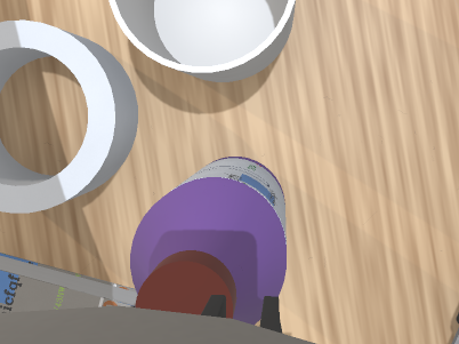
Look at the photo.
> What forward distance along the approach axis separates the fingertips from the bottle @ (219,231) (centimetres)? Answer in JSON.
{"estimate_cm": 6.2}
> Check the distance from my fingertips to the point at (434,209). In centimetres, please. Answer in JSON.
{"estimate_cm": 23.7}
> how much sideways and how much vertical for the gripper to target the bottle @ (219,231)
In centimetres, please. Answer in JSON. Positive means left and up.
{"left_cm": 1.4, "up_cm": 0.8}
